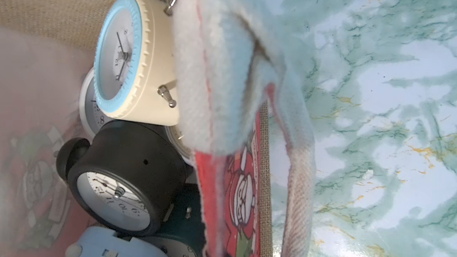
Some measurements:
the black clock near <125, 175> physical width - 8.9 cm
